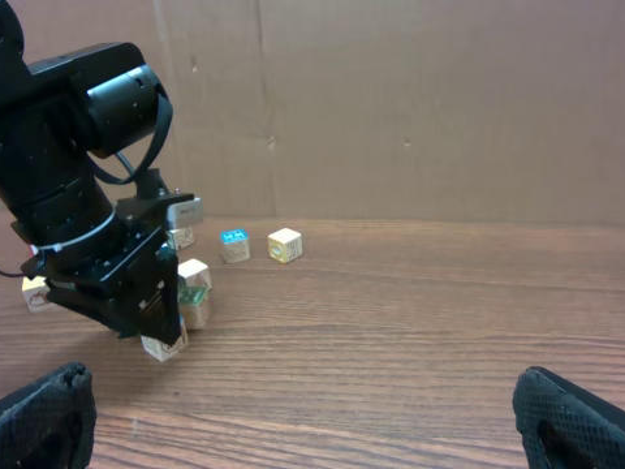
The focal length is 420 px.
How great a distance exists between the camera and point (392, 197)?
24.13 inches

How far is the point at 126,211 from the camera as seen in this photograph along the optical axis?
0.337 metres

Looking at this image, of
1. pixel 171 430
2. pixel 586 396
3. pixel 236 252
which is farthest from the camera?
pixel 236 252

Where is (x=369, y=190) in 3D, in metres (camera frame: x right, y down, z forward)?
(0.082, -0.063, 0.614)

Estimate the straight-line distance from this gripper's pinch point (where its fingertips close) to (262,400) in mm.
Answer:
256

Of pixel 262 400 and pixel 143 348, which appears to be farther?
pixel 143 348

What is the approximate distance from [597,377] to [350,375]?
198mm

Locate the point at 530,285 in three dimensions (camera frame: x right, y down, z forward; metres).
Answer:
(0.237, 0.056, 0.457)

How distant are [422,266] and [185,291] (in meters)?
0.271

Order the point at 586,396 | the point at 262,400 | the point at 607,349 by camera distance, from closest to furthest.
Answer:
the point at 586,396 < the point at 262,400 < the point at 607,349

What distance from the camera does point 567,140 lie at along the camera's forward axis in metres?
0.543

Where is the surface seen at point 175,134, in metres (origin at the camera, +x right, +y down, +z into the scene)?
(-0.204, -0.148, 0.627)

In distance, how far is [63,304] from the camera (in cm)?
32.9

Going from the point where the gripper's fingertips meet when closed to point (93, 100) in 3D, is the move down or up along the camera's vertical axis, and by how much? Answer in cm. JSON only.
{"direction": "up", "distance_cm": 12.0}

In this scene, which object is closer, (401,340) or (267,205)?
(401,340)

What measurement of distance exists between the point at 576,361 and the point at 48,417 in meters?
0.395

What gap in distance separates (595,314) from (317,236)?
0.333 m

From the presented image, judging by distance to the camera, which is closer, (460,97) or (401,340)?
(401,340)

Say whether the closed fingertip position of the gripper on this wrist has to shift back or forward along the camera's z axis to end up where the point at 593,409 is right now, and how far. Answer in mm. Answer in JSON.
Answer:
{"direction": "back", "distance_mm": 23}

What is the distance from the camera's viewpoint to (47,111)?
26.0 centimetres

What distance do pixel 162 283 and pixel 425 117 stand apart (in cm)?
40.0

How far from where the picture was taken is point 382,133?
1.892 ft

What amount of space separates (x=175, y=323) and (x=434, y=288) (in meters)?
0.271

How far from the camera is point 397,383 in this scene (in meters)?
0.340

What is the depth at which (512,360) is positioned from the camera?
35.8 centimetres

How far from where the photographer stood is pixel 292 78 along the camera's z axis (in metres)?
0.565

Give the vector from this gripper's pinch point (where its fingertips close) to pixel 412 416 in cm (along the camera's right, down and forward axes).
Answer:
(7.3, 10.0, 21.6)
